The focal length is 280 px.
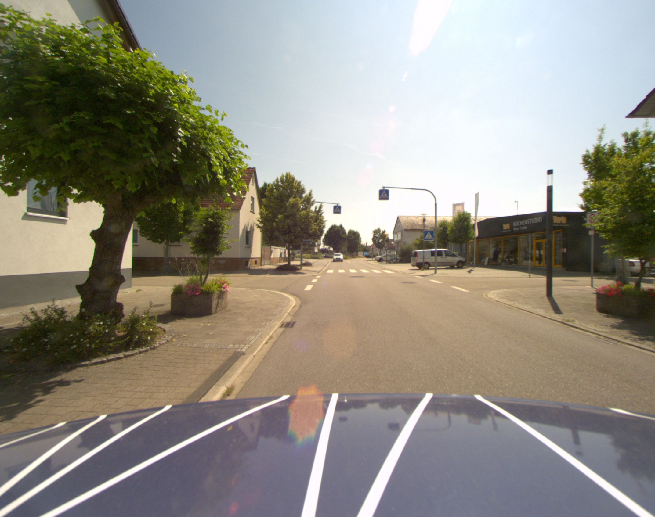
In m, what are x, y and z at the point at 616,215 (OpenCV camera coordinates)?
(7.83, -1.17, 7.28)

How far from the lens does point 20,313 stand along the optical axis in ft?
21.3

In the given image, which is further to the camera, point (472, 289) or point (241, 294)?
point (472, 289)

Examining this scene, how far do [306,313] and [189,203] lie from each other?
4111 millimetres

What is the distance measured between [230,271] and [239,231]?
9.82 feet

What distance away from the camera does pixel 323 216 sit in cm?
2417

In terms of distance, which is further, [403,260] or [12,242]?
[403,260]

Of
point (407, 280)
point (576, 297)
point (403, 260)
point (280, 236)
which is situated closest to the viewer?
point (576, 297)

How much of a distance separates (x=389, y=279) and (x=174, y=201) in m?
14.4

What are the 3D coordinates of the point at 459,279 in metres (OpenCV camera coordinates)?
(8.52, 1.37, 17.66)

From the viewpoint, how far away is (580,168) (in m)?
12.2

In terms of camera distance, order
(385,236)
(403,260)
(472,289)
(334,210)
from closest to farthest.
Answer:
(472,289) → (334,210) → (403,260) → (385,236)

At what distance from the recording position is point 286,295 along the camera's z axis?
1105cm

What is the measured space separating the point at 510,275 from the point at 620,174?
1456 centimetres

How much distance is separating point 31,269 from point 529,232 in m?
27.3

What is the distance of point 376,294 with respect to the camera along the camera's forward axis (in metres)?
11.1

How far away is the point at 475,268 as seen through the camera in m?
27.0

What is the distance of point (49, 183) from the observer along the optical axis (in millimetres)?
4135

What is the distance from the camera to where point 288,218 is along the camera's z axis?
22.5 meters

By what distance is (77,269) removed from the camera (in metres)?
7.88

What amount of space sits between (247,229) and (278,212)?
2783 millimetres

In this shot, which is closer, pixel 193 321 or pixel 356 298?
pixel 193 321

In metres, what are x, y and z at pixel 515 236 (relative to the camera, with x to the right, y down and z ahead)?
(17.81, -2.08, 25.65)
